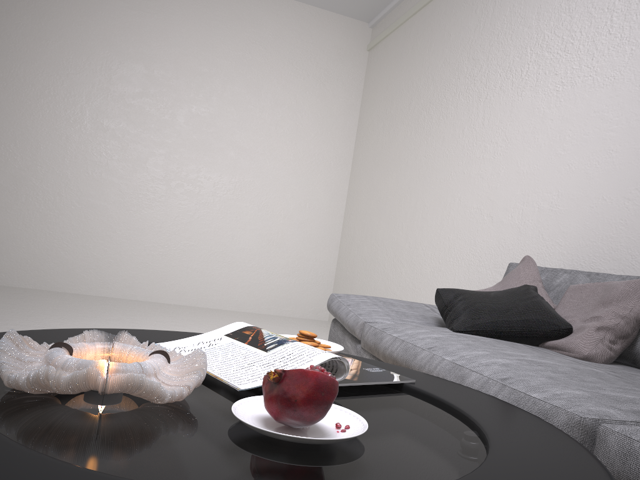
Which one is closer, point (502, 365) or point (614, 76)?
point (502, 365)

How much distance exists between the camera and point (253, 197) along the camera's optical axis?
5.56 meters

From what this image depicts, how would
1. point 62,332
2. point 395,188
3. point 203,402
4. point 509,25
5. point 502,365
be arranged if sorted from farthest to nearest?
point 395,188 > point 509,25 > point 502,365 > point 62,332 > point 203,402

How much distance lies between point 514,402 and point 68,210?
479cm

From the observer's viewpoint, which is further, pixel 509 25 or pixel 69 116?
pixel 69 116

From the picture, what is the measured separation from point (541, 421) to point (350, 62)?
18.0ft

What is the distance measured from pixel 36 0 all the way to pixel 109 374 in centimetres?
537

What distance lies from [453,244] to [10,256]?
3816mm

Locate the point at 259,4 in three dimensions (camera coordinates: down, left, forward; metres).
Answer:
(-2.37, 0.83, 5.54)

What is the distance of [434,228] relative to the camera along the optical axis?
13.2 ft

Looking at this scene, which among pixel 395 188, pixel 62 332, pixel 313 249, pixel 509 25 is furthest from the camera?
pixel 313 249

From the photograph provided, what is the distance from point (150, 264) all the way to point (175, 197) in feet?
2.23

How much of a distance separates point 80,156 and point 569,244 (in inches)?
167

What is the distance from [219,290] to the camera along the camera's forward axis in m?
5.46

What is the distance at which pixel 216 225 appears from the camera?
17.8 feet

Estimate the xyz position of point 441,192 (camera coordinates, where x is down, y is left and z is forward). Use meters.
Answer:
(-0.35, -0.72, 4.00)

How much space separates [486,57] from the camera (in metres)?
3.70

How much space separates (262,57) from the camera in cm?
556

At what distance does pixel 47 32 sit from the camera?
16.1 feet

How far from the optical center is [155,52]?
17.1ft

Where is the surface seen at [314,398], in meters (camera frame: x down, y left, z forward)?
(0.18, 0.03, 0.63)

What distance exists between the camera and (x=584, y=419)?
1.03 m

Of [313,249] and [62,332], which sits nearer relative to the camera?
[62,332]
